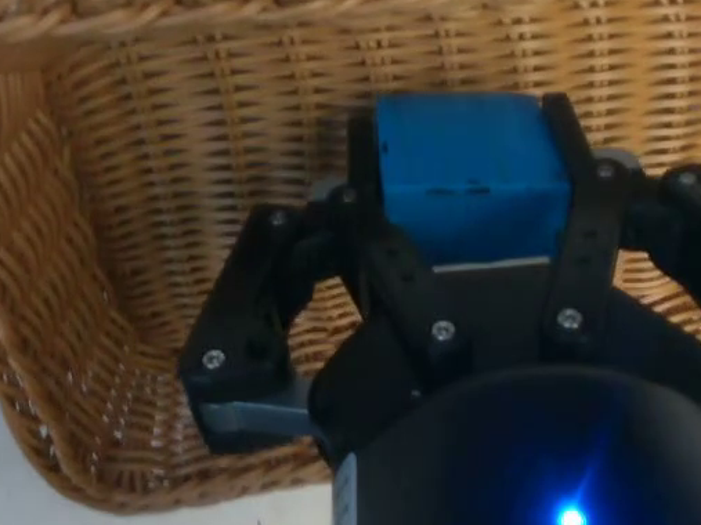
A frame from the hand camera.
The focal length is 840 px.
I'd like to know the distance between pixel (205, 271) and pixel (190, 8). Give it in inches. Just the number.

4.9

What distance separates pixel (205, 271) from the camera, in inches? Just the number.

12.3

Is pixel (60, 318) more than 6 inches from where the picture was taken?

Yes

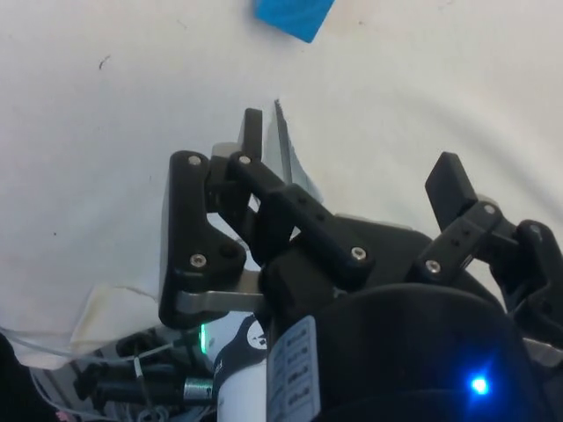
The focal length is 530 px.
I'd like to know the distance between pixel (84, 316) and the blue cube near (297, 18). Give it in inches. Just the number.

17.8

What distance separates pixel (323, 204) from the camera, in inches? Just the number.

22.7

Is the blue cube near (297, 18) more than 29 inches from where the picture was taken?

No

